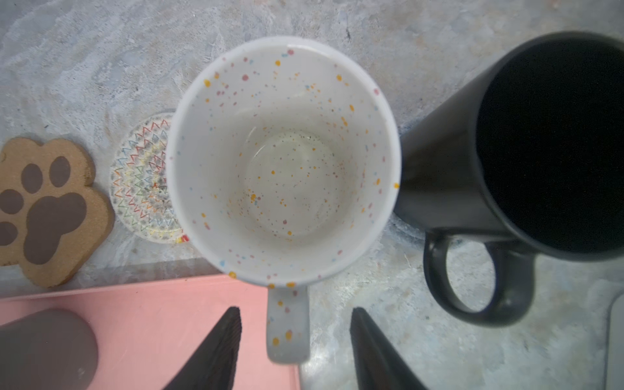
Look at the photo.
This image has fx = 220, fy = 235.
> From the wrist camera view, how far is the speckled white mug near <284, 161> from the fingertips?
11 centimetres.
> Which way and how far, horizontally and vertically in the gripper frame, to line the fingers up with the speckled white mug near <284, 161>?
Left 1 centimetre, then up 3 centimetres.
